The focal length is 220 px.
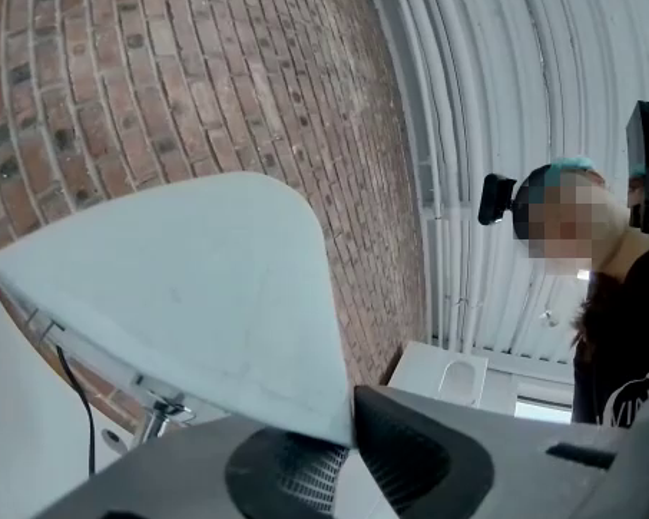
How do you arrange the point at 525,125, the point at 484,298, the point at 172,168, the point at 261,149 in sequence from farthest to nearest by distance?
1. the point at 484,298
2. the point at 525,125
3. the point at 261,149
4. the point at 172,168

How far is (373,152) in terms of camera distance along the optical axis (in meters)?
0.969

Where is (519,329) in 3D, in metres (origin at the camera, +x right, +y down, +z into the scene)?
(2.107, 0.722, 1.741)

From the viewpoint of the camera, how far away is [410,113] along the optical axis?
126.2cm

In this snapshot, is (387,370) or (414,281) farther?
(414,281)

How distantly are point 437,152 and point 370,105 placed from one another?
589mm

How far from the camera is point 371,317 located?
106.1 centimetres

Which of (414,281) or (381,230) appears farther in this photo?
(414,281)

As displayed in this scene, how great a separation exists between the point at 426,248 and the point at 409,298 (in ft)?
1.581

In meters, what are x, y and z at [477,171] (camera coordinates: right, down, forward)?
(0.935, -0.573, 1.123)

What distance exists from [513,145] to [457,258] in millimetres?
969

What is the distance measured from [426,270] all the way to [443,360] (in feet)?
2.730

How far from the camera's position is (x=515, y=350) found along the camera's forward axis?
1.868m

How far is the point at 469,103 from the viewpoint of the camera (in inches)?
37.56

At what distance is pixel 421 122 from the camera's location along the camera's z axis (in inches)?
50.09

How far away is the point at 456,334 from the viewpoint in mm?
1856

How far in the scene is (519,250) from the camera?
1461 millimetres
